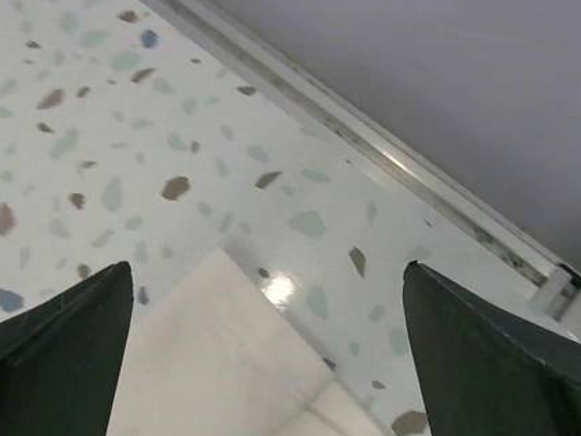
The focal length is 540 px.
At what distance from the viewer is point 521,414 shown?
0.08 meters

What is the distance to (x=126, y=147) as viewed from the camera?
353 mm

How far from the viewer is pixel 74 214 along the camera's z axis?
33.9cm

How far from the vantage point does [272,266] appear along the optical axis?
1.065 ft

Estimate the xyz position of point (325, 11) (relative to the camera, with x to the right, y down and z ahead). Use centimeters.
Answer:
(2.1, -12.3, 32.1)

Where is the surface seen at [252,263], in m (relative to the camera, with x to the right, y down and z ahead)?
(-0.023, 0.028, 0.326)

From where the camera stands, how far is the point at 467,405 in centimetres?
10.2

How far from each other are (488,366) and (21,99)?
370 millimetres

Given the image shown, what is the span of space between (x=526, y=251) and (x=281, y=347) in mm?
167

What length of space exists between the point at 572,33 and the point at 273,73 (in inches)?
8.09

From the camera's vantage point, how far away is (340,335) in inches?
12.24

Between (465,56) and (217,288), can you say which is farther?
(217,288)

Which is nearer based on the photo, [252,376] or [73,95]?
[252,376]

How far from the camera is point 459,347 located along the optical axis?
106mm

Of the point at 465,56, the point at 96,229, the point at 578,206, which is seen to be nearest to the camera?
the point at 465,56

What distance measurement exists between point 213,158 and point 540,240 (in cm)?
21.6

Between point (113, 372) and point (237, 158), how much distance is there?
23.1 centimetres

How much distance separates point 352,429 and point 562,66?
0.21 m

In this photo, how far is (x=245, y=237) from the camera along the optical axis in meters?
0.33

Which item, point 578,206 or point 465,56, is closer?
point 465,56

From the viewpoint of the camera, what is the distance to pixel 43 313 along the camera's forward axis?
0.10m

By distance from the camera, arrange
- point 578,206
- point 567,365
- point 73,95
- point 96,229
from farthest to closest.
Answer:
1. point 73,95
2. point 96,229
3. point 578,206
4. point 567,365

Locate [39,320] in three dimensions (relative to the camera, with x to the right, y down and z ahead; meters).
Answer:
(-0.047, 0.019, 0.098)
